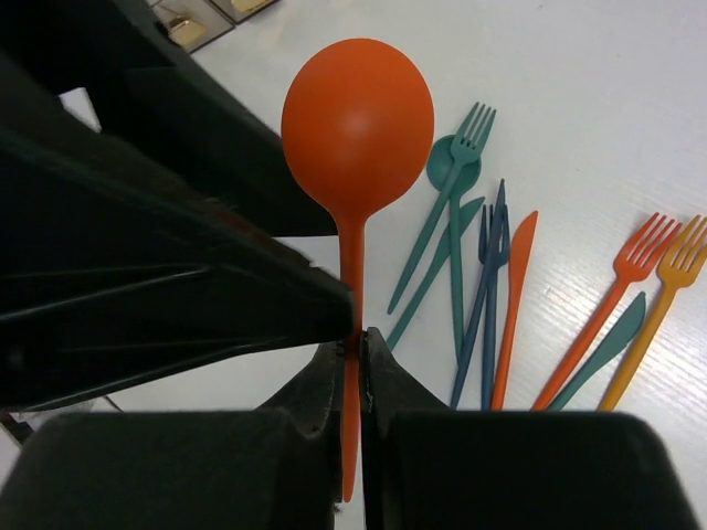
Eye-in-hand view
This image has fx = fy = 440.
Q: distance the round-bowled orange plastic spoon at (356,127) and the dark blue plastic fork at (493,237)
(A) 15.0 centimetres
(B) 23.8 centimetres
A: (B)
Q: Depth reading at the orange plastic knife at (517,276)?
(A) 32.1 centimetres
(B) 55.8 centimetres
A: (A)
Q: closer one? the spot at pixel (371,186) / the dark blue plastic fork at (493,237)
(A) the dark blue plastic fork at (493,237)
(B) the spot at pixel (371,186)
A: (B)
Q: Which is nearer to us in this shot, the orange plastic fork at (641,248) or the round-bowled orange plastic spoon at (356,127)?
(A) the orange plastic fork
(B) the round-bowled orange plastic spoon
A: (B)
